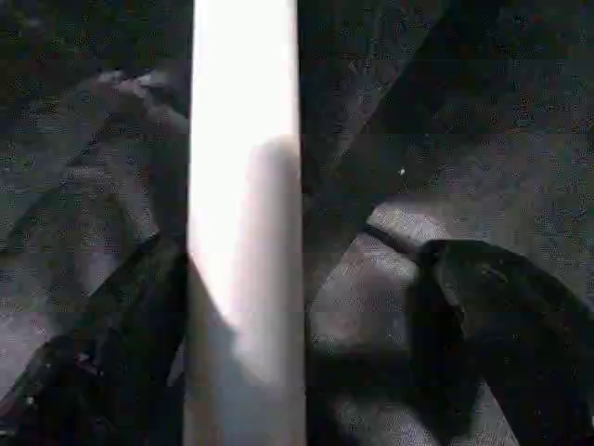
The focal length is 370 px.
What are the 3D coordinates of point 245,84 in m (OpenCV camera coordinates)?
(-0.013, -0.037, 0.093)

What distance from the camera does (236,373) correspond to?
81mm

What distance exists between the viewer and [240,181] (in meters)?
0.090

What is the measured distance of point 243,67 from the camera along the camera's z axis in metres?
0.094

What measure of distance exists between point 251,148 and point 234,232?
0.85 inches

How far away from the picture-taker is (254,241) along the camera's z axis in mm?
88

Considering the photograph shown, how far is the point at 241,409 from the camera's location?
8.1 centimetres

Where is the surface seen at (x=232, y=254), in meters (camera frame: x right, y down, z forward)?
(-0.015, 0.006, 0.086)

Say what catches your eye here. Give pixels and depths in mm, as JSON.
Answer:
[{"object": "leg", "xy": [243, 233], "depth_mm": 88}]

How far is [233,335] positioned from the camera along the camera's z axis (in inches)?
3.26

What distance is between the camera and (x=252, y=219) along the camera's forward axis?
8.9 cm

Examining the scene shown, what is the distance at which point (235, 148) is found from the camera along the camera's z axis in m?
0.090
